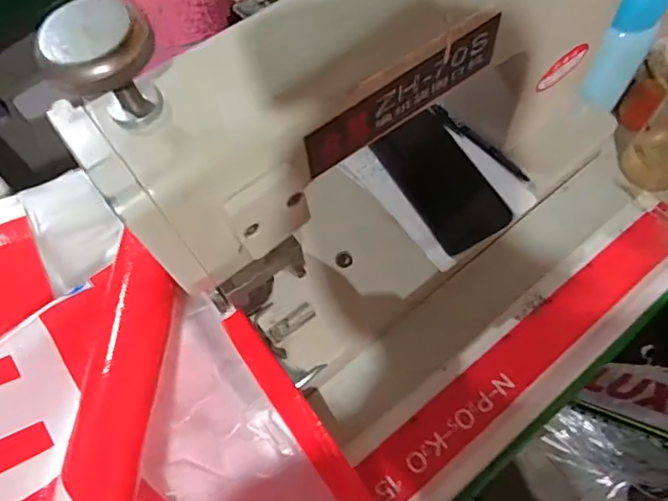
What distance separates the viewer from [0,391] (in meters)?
0.38

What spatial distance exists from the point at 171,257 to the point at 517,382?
1.127 ft

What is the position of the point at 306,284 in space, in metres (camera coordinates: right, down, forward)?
(-0.026, 0.032, 0.488)

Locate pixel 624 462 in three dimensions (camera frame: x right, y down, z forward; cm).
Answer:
(58.8, 42.9, 102.0)

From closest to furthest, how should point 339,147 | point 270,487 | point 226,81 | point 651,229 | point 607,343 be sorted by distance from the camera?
1. point 226,81
2. point 339,147
3. point 270,487
4. point 607,343
5. point 651,229

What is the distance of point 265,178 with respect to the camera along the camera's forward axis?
0.31 meters

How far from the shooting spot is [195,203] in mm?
291

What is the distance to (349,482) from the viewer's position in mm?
424

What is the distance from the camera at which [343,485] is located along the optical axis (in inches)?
16.72

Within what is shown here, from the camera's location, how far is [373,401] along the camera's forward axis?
49.0cm

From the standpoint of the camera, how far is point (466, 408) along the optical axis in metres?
0.48

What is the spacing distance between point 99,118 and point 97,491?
21.2cm

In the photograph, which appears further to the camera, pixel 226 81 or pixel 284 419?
pixel 284 419

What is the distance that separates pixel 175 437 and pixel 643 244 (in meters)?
0.50

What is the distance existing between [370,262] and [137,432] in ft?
0.83

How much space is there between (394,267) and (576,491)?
832mm

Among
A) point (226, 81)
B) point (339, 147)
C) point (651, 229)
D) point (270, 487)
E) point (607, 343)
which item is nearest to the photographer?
point (226, 81)

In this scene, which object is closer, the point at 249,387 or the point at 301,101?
the point at 301,101

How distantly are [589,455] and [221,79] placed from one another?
1092 millimetres

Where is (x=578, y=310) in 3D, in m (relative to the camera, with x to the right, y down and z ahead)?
(0.245, 0.061, 0.507)

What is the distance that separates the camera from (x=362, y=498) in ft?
1.39

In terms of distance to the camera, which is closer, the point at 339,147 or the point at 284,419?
the point at 339,147

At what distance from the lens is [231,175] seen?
0.29 m
